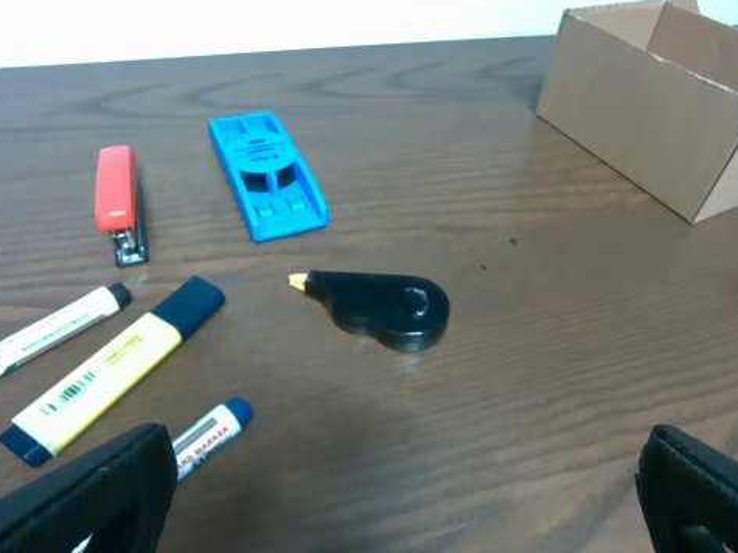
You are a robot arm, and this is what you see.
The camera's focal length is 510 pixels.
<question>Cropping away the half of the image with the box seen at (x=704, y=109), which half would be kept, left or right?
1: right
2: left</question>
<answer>2</answer>
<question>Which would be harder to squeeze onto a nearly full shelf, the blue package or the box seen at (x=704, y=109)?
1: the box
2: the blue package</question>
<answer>1</answer>
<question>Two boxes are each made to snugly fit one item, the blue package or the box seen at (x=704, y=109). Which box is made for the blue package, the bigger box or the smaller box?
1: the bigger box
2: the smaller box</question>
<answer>2</answer>
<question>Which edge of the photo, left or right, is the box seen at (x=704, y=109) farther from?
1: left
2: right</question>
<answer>1</answer>
